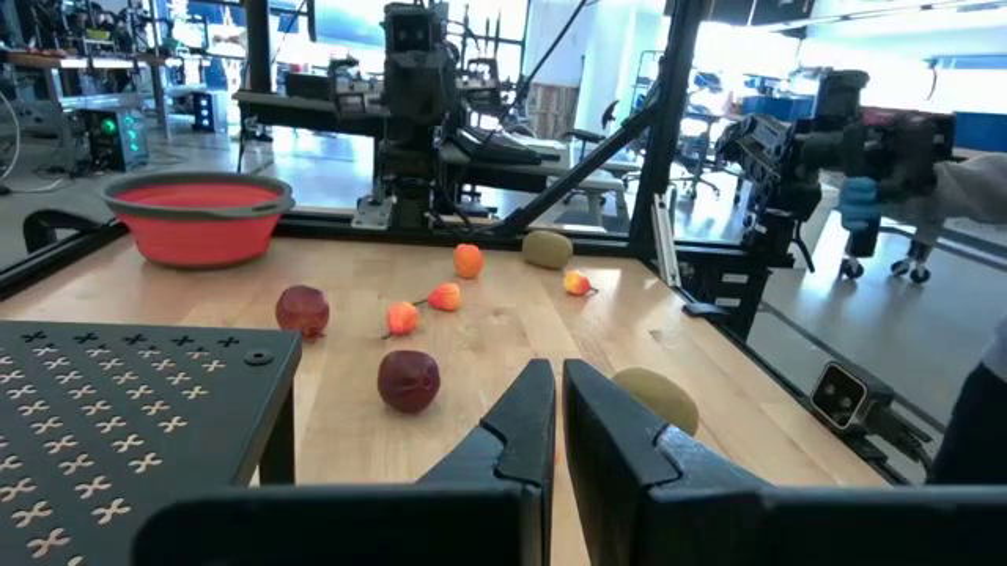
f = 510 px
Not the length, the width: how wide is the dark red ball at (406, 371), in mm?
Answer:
That'd be about 45 millimeters.
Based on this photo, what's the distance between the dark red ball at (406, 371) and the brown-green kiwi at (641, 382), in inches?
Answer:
Straight line: 6.8 inches.
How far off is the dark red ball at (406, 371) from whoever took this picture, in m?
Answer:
Roughly 0.369 meters.
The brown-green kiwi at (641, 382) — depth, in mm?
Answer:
Depth: 376 millimeters.
